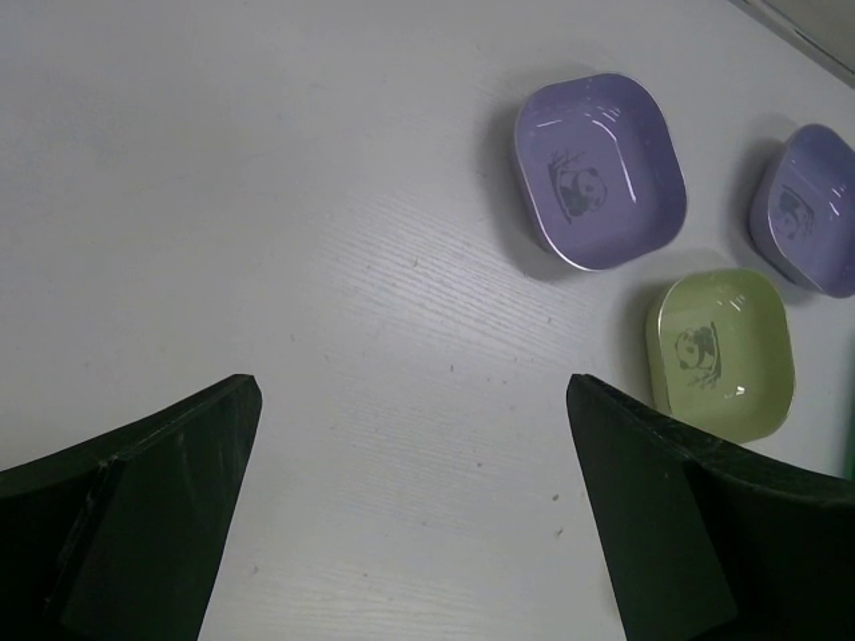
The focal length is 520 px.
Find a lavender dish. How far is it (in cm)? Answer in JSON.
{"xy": [601, 176], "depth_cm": 42.6}
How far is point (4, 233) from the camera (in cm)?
29.0
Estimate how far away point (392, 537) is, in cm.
35.5
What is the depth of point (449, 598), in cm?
36.7
